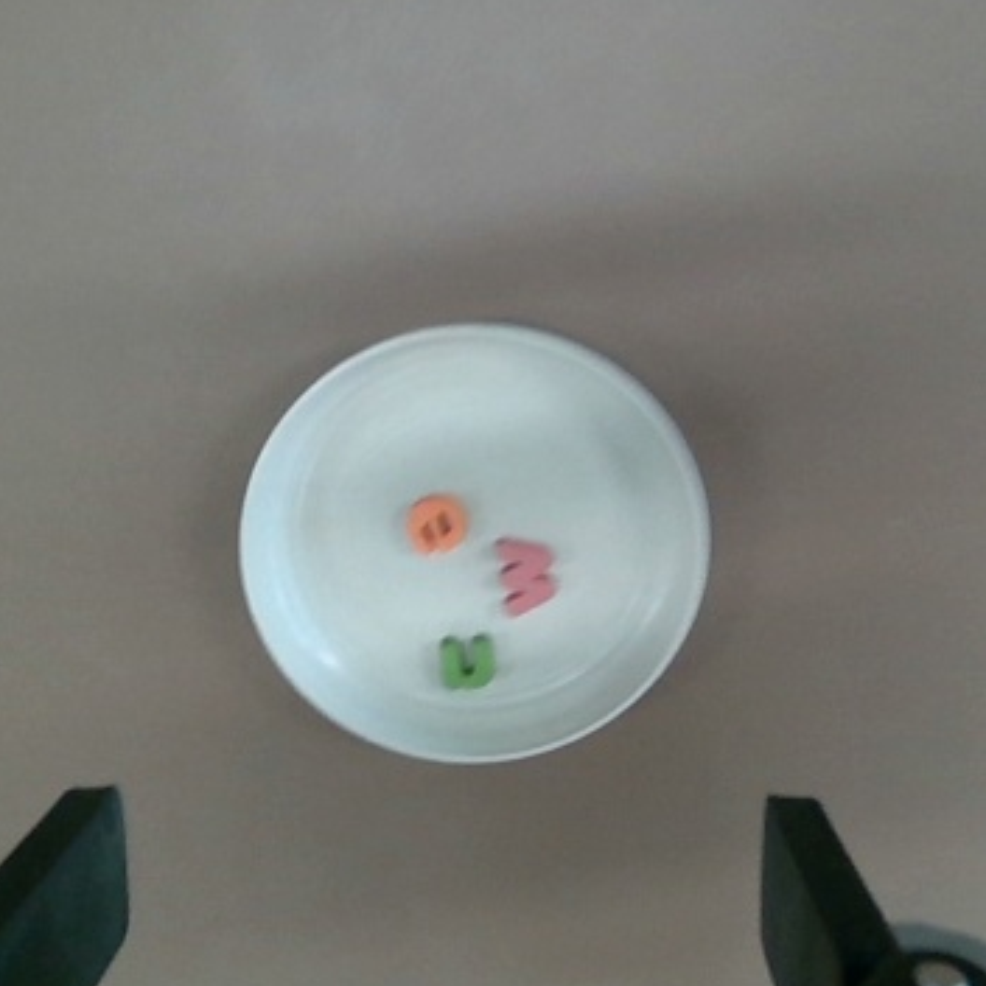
For alignment with the plate at (354, 474), how should the TCP move across and up or down in its own frame?
Left by 6.1 cm, up by 0.0 cm.
How far should the end effector advance along its axis to be level with the plate at (354, 474)?
31.6 cm.
